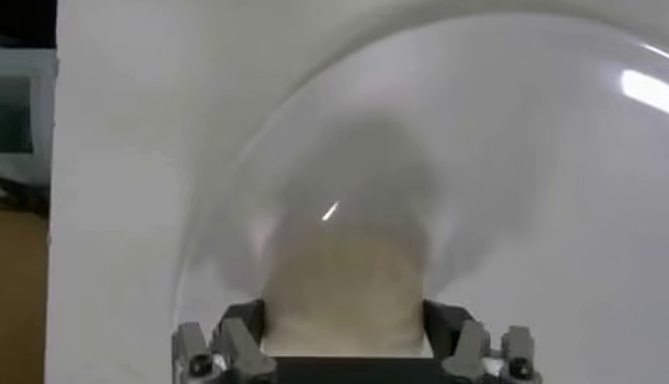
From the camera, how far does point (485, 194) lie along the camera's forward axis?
0.245 m

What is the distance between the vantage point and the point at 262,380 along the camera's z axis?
0.470 ft

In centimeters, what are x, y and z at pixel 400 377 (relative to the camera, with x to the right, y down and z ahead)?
(2.1, 5.9, 15.4)

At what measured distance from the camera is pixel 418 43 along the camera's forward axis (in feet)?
0.757

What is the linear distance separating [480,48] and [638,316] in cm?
15.5

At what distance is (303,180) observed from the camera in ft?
0.777

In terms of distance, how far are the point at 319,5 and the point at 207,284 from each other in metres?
0.152

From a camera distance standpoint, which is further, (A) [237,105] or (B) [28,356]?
(B) [28,356]

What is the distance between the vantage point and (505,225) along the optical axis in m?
0.245

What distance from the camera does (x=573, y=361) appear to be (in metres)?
0.243

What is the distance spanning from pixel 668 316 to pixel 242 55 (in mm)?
252

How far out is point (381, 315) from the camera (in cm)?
22.5

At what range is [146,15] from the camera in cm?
25.2

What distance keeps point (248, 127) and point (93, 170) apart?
0.085 metres

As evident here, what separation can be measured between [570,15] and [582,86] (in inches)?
1.74

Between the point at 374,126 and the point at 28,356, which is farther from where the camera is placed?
the point at 28,356

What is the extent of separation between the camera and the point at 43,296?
0.975 meters

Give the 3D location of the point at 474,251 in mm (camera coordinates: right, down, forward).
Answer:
(70, 30, 245)

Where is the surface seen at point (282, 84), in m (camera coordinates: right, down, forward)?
(-0.027, -0.055, 0.251)

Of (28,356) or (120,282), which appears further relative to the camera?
(28,356)

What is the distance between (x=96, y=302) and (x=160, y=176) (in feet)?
0.242
